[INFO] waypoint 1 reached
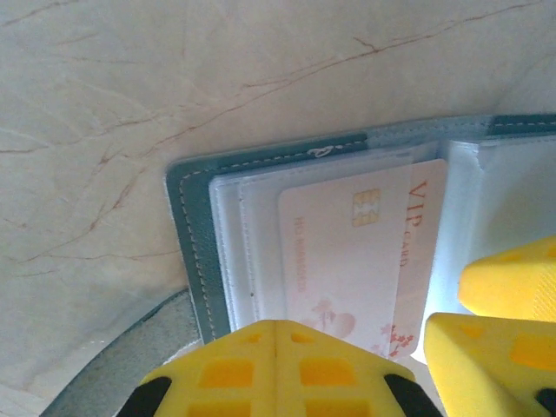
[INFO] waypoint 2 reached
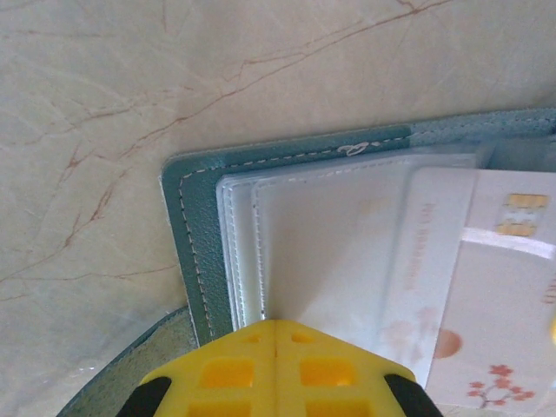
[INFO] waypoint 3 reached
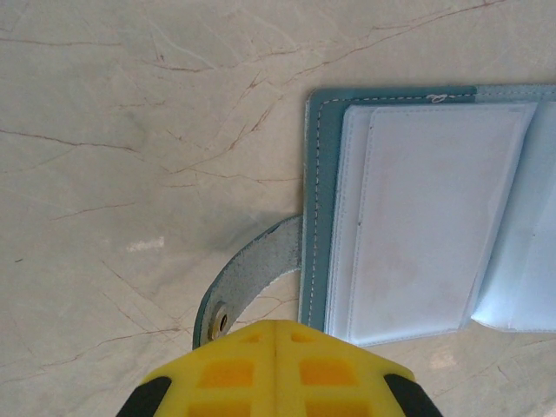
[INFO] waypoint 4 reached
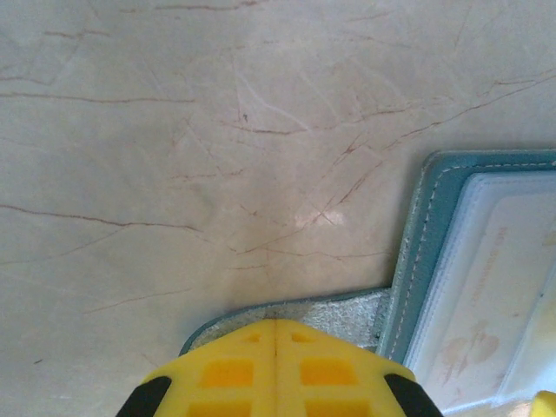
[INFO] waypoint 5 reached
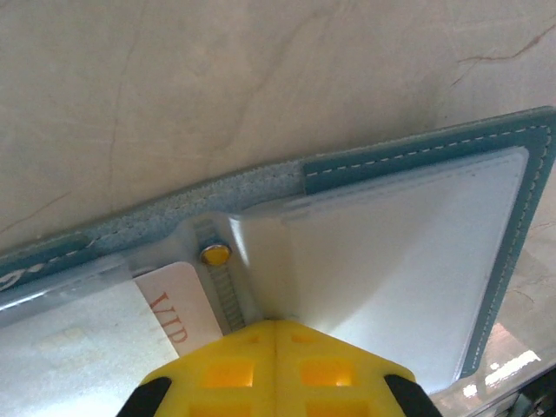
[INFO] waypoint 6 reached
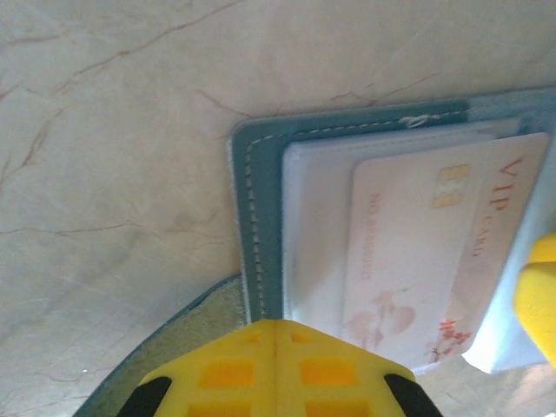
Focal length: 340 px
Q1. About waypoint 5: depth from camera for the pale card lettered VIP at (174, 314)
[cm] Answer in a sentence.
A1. I'd estimate 7.2 cm.

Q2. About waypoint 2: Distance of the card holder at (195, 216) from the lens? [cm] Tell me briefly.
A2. Looks like 7.6 cm.

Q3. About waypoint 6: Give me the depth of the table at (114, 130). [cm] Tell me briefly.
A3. Roughly 6.6 cm.

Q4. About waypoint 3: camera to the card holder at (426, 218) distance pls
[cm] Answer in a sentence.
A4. I'd say 11.8 cm.

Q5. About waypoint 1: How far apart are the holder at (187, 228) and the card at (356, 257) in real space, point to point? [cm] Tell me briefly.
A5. roughly 5.3 cm

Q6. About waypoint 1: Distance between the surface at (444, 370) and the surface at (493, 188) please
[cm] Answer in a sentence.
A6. They're about 5.6 cm apart.

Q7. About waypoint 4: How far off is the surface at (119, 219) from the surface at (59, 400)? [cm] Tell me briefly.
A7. ~5.3 cm

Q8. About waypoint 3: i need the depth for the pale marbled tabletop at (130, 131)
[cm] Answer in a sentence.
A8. The pale marbled tabletop at (130, 131) sits about 9.4 cm away.

